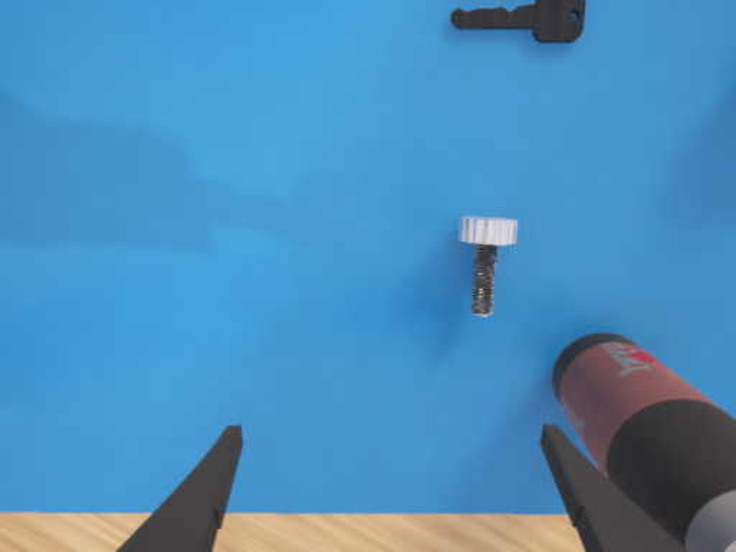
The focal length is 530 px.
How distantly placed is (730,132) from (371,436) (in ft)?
0.674

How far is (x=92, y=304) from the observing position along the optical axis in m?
0.261

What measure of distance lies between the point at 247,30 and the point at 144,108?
5.9 cm

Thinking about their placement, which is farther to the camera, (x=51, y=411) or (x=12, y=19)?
(x=51, y=411)

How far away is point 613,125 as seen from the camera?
0.726ft

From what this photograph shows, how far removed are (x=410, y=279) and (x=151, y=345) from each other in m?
0.133

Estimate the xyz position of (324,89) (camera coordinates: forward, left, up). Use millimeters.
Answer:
(231, 19, 82)

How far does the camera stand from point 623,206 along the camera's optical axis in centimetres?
22.6

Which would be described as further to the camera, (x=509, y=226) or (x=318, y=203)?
(x=318, y=203)

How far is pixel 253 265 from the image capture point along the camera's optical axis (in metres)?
0.249

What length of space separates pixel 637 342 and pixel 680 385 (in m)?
0.063

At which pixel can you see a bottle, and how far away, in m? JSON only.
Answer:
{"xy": [653, 437], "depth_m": 0.152}

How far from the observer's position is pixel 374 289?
244 mm

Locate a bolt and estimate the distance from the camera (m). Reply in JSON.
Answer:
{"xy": [486, 255], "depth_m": 0.220}

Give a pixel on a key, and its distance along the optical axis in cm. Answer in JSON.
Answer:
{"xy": [529, 16], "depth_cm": 21.5}

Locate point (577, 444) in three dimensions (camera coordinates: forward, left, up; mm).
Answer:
(247, -98, -79)

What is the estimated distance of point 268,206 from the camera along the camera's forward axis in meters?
0.243

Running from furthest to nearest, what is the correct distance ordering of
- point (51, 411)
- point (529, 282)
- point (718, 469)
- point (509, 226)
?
point (51, 411)
point (529, 282)
point (509, 226)
point (718, 469)

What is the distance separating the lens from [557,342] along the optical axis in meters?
0.240

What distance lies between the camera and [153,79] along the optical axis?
0.239 metres
